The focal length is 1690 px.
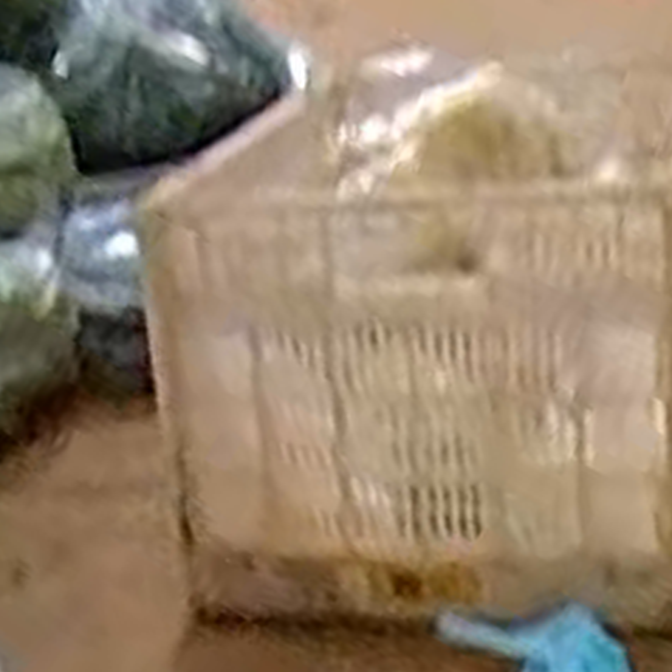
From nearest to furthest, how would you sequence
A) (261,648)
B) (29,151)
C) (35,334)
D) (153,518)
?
(261,648)
(153,518)
(35,334)
(29,151)

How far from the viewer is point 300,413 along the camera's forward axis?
3.855 feet

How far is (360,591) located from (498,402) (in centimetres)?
16.1

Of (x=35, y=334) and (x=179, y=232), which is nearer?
(x=179, y=232)

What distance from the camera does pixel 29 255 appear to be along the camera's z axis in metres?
1.664

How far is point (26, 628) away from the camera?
49.57 inches

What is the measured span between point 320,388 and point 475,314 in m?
0.122

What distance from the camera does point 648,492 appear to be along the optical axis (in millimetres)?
1124

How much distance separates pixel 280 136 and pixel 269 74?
0.677 meters

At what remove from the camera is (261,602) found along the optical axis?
1175 millimetres

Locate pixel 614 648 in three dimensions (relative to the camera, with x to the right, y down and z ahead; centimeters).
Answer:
(17.7, 19.8, 106.6)

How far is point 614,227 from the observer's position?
1.067 m

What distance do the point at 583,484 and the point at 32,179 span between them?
83.8cm

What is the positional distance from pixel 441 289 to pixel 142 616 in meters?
0.394

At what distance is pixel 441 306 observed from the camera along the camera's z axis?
1.156 metres

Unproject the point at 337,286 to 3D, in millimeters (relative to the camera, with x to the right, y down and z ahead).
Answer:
(1, -34, 1175)

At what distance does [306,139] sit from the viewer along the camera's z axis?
4.902 ft

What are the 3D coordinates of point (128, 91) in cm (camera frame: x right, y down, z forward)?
(-24.3, -28.4, 199.7)

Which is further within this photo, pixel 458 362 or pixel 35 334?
pixel 35 334

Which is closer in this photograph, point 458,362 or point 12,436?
point 458,362

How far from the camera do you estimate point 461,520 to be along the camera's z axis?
1159mm

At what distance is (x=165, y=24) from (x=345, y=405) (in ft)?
3.358

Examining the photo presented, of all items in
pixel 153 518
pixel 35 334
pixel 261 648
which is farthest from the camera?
pixel 35 334
